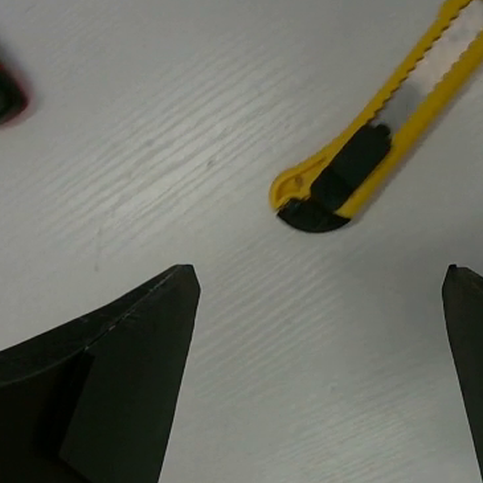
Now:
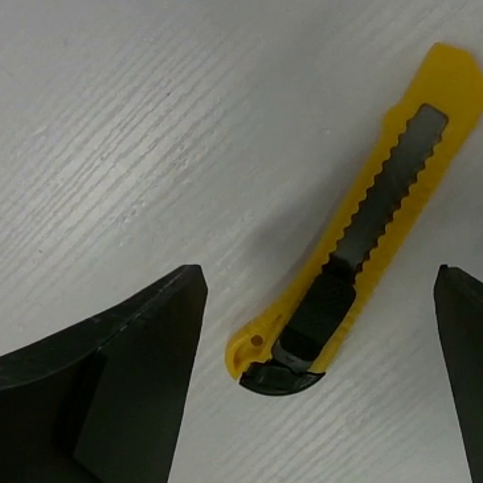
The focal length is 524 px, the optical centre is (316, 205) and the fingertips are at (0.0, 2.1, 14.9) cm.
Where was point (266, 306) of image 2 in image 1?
[315, 151]
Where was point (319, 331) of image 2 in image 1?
[354, 177]
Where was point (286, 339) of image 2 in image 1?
[325, 178]
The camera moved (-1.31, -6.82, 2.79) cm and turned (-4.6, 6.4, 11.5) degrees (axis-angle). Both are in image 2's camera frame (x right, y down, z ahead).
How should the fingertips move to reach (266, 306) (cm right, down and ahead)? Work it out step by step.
In image 1: (315, 151)
Lens distortion: small
Corrected for the turn = (315, 151) rotated by (4.6, -6.4, -11.5) degrees = (241, 115)
Parallax in y = 115 - 306 = -191 px
Pixels from centre = 115 - 205 = -90 px
Depth = (focal length × move down - pixels from centre × move ahead) / parallax = (524 × (-6.82) - (-90) × 2.79) / (-191) = (-3573.68 - (-251.1)) / (-191) = -3322.58 / (-191) = 17.4 cm
Right of the camera = (x - centre x) × depth / focal length = (266 - 316) × 17.4 / 524 = -1.7 cm
Down from the camera = (y - centre y) × depth / focal length = (306 - 205) × 17.4 / 524 = 3.4 cm
From the fingertips = (right, down, depth) - fingertips = (-1.7, 3.4, 17.4) - (0.0, 2.1, 14.9) = (-1.7, 1.3, 2.5) cm
Is that point where the fingertips would close? no
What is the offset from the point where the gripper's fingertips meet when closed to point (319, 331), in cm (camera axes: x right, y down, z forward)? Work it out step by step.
In image 1: (354, 177)
Lens distortion: small
Corrected for the turn = (354, 177) rotated by (4.6, -6.4, -11.5) degrees = (285, 134)
Parallax in y = 134 - 331 = -197 px
Pixels from centre = 134 - 205 = -71 px
Depth = (focal length × move down - pixels from centre × move ahead) / parallax = (524 × (-6.82) - (-71) × 2.79) / (-197) = (-3573.68 - (-198.09)) / (-197) = -3375.59 / (-197) = 17.1 cm
Right of the camera = (x - centre x) × depth / focal length = (319 - 316) × 17.1 / 524 = 0.1 cm
Down from the camera = (y - centre y) × depth / focal length = (331 - 205) × 17.1 / 524 = 4.1 cm
From the fingertips = (right, down, depth) - fingertips = (0.1, 4.1, 17.1) - (0.0, 2.1, 14.9) = (0.1, 2.0, 2.2) cm
Is that point where the fingertips would close? no
